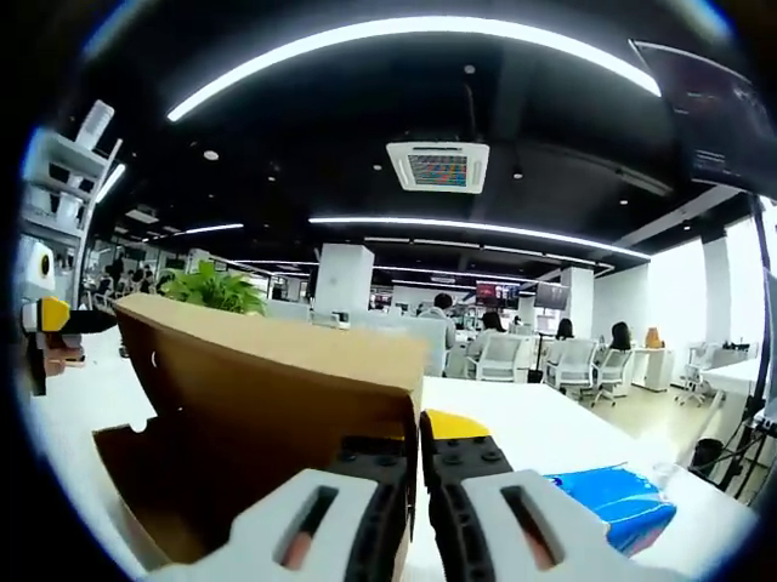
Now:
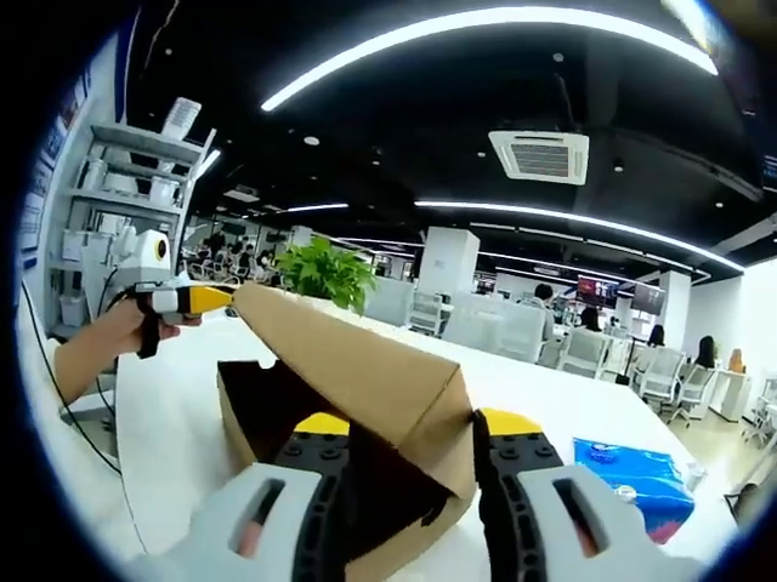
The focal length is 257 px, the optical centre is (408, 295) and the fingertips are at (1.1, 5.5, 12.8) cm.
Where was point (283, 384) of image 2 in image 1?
[174, 444]
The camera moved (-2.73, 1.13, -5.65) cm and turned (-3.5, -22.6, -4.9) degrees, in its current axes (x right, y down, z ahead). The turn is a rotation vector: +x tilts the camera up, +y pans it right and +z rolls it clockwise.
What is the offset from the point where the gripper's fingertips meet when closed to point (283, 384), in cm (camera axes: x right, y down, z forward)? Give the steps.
Same point in image 1: (174, 444)
Lens distortion: too large to triangulate
Depth by eye ≈ 25.6 cm
Right of the camera ≈ -14.4 cm
Down from the camera ≈ 10.4 cm
Offset = (right, down, depth) - fingertips = (-14.4, 10.4, 25.6) - (1.1, 5.5, 12.8) = (-15.5, 4.9, 12.8) cm
If I closed now, would that point be between the fingertips? no
